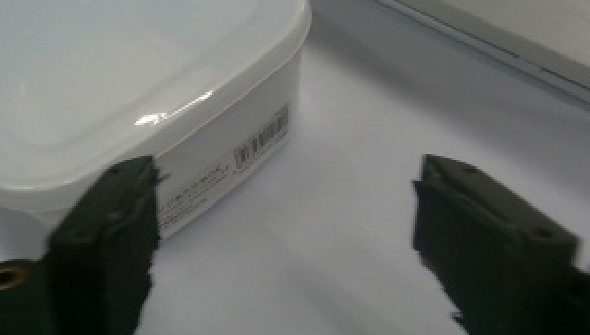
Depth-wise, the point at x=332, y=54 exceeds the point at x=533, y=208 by 5.1 inches.
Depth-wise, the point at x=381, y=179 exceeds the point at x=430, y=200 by 3.2 inches.
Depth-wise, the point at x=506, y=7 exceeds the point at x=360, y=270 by 1.6 inches.
